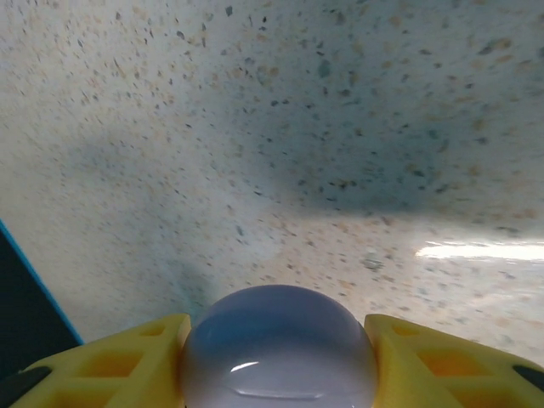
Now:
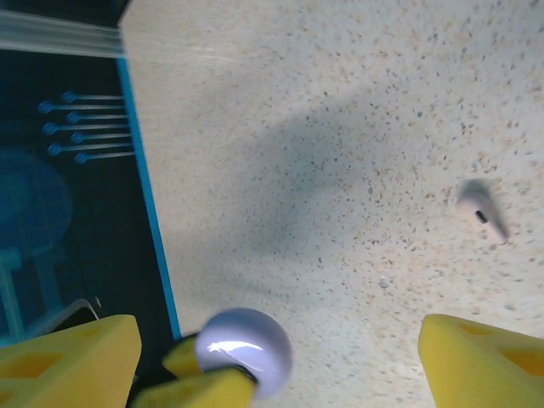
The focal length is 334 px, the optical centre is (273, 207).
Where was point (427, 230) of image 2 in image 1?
[483, 141]
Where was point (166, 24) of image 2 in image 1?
out of view
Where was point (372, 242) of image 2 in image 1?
[341, 186]
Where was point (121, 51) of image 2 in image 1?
out of view
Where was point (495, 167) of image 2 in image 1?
out of view
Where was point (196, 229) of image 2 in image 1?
[38, 203]
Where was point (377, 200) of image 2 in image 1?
[345, 89]
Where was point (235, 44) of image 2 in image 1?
out of view
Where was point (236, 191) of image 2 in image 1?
[67, 131]
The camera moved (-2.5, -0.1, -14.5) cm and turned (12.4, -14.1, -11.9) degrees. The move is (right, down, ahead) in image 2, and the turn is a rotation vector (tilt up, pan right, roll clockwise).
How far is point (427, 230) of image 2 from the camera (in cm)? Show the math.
Match in image 1: (483, 141)
Lens distortion: small
With the camera's turn undone = (483, 141) rotated by (-12.4, 14.1, 11.9) degrees = (624, 272)
Parallax in x = 624 − 427 = 197 px
Pixels from centre = 624 − 273 = 351 px
Depth = (focal length × move right − pixels from centre × move ahead) ÷ parallax = (334 × (-2.5) − 351 × (-14.5)) ÷ 197 = (-835 − (-5089.5)) ÷ 197 = 4254.5 ÷ 197 = 21.6 cm
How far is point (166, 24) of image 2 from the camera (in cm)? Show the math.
Match in image 1: out of view, so can't triangulate
Depth ≈ 44.8 cm
